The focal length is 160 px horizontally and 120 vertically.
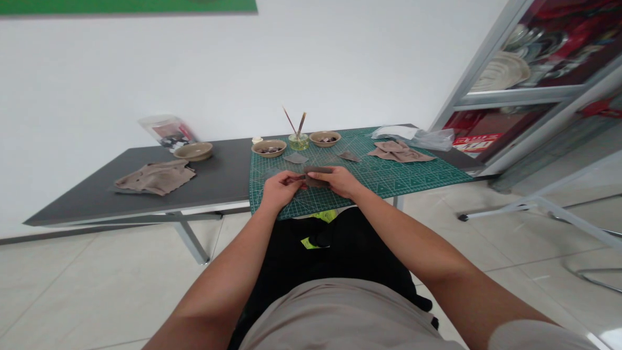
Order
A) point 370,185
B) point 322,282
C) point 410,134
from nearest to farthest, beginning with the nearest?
point 322,282, point 370,185, point 410,134

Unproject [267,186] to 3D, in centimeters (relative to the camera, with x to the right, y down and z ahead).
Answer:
(-9.6, 3.5, 36.4)

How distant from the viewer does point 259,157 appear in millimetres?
553

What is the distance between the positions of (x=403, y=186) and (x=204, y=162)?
63.4cm

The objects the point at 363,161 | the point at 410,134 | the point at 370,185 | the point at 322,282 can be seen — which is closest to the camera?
the point at 322,282

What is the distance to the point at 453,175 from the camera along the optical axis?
44.6 cm

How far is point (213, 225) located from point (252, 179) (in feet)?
3.12

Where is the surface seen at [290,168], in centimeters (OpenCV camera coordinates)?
(-6.3, -2.6, 50.0)

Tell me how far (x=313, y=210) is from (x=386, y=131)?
1.593 ft

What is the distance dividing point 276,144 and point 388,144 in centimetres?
38.0

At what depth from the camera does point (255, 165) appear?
520 millimetres

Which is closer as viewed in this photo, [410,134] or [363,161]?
[363,161]

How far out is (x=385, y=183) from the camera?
436mm

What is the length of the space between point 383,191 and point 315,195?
0.17m

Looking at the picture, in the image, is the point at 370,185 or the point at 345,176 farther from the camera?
the point at 370,185

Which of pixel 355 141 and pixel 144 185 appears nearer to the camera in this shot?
pixel 144 185

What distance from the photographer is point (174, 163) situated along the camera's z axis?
550 millimetres

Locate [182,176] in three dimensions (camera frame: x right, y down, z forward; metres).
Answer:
(-0.374, 0.004, 0.490)

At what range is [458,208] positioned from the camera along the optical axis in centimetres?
124.3

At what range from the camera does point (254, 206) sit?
16.13 inches

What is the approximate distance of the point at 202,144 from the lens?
569 mm

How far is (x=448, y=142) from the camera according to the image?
54.6cm

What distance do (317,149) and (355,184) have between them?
10.82 inches
